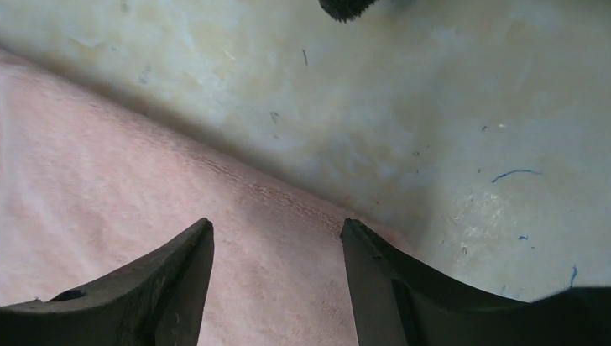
From where the camera stands, is point (191, 192) or point (572, 186) closer? -> Point (572, 186) is the nearer one.
Tell me how far into the scene point (335, 240) sits, measured from the camera. -> I'd say 6.6 inches.
How far from point (226, 170) is point (176, 179)? -> Estimated: 1.1 inches.
Say how far point (418, 111) is from point (139, 41). -> Somewhere around 5.9 inches.
Point (418, 111) — depth? -> Its depth is about 6.3 inches.
What's the spatial distance between point (572, 186) and point (191, 192)? -> That's roughly 6.6 inches.
Checking: how far is point (226, 170) from my camera right now? -> Looks like 7.0 inches.
